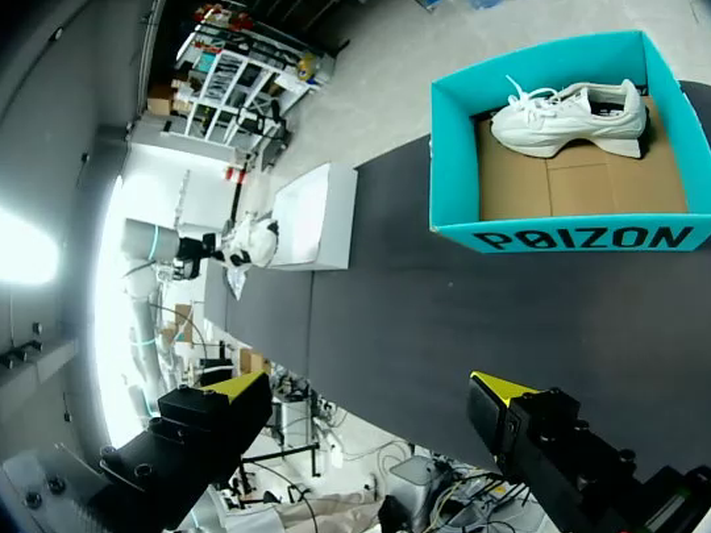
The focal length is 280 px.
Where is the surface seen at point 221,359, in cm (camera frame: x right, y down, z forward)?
(-222.6, 150.8, 404.8)

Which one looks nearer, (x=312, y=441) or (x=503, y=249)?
(x=503, y=249)

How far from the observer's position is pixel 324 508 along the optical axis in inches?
46.34

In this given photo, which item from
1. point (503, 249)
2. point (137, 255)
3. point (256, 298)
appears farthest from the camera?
point (256, 298)

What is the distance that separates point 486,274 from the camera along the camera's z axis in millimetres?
453

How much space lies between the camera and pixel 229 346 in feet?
14.122

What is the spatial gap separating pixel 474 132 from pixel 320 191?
1.877 ft

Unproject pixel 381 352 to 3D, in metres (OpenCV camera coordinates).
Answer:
(0.059, 0.199, 0.628)

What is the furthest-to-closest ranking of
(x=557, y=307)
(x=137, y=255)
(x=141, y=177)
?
(x=141, y=177)
(x=137, y=255)
(x=557, y=307)

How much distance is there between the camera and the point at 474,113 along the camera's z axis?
463 mm

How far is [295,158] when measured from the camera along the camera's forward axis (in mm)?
3174

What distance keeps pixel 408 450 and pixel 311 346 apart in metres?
1.068

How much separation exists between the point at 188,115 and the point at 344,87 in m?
3.090

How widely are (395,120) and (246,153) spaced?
390.2 cm

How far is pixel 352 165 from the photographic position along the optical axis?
222.6 cm

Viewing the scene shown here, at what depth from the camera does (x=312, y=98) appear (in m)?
3.183

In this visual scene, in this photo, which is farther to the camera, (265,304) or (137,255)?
(265,304)

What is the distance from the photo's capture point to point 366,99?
7.293 ft

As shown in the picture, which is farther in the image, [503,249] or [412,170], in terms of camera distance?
[412,170]

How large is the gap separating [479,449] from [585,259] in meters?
0.378

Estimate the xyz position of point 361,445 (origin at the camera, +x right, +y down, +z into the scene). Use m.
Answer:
(0.026, 1.256, 1.672)

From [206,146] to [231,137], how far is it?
1.831 ft

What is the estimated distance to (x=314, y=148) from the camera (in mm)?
2835
